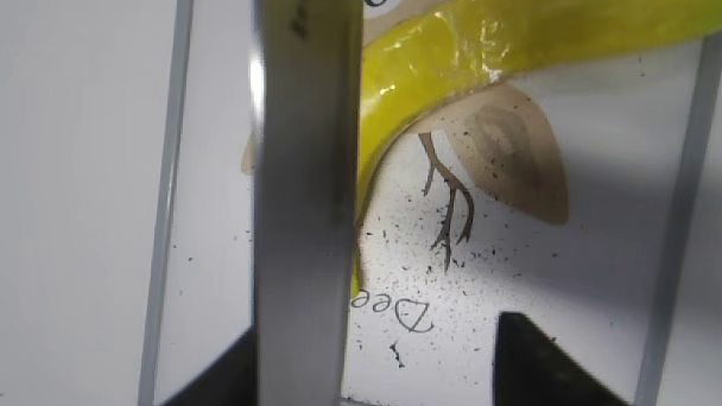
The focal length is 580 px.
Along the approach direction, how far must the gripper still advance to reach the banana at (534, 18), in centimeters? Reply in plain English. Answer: Still 10.7 cm.
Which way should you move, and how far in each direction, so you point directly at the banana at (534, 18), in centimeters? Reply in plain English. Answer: Roughly 4.9 cm to the right and 6.1 cm up.
